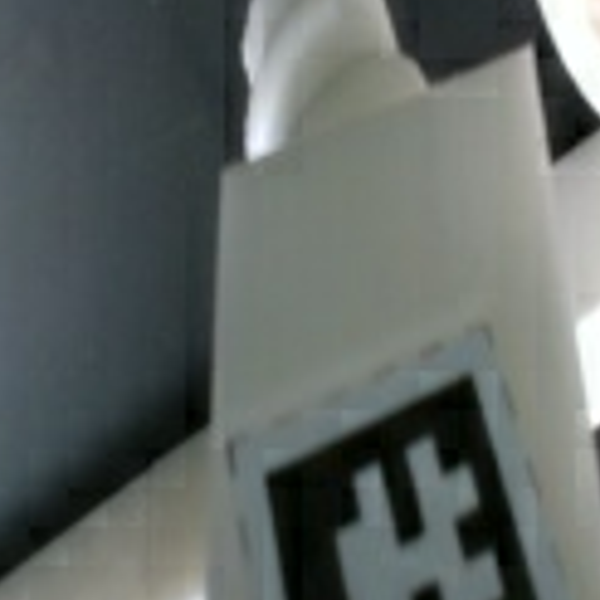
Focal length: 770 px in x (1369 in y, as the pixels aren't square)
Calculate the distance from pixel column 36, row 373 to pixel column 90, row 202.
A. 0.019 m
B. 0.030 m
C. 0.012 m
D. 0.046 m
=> B
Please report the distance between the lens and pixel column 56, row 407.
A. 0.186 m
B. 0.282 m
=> A
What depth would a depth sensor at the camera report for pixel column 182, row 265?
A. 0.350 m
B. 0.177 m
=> B
